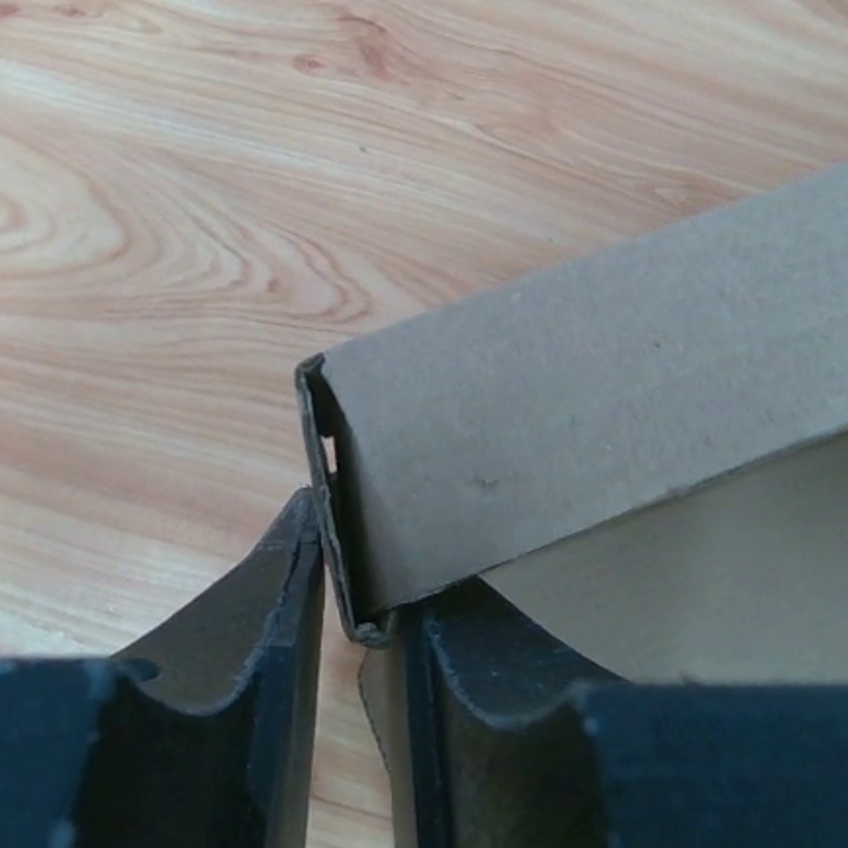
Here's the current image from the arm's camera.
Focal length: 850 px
Left/right offset of the plain brown paper box at 721,418 with respect to the end effector?
=> right by 4.2 cm
Tell me the sideways offset of the cardboard at 543,408 relative to the end effector.
=> right by 2.3 cm
